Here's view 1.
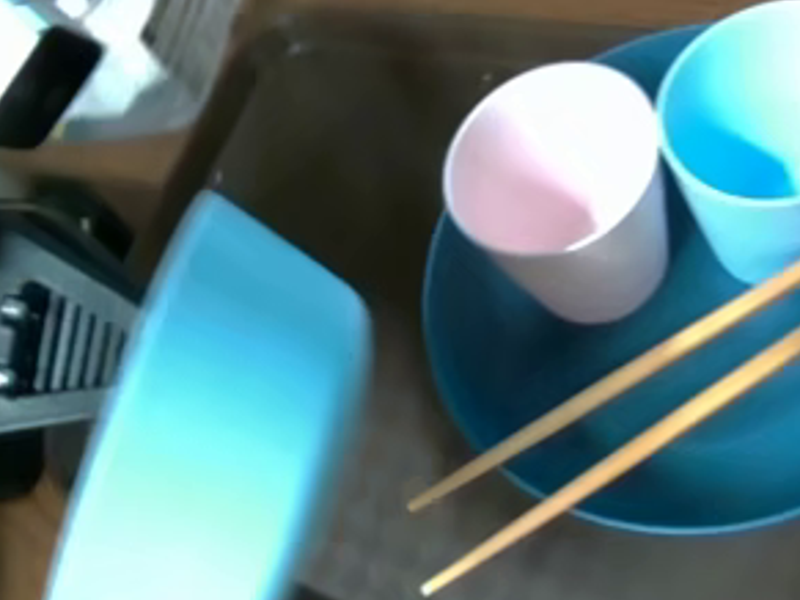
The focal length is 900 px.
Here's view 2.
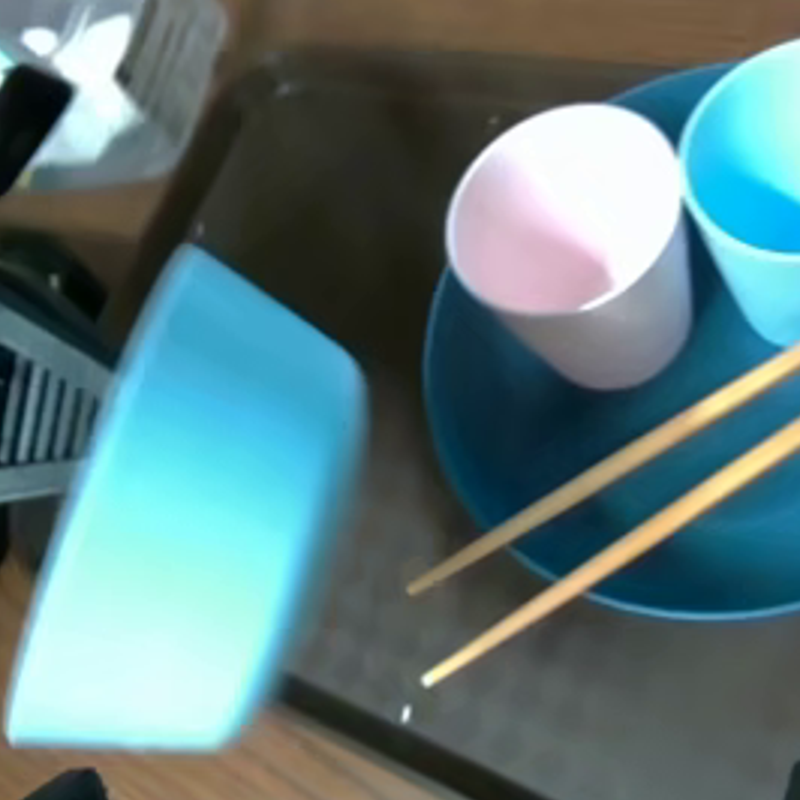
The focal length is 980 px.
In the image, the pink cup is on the right.
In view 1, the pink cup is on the right.
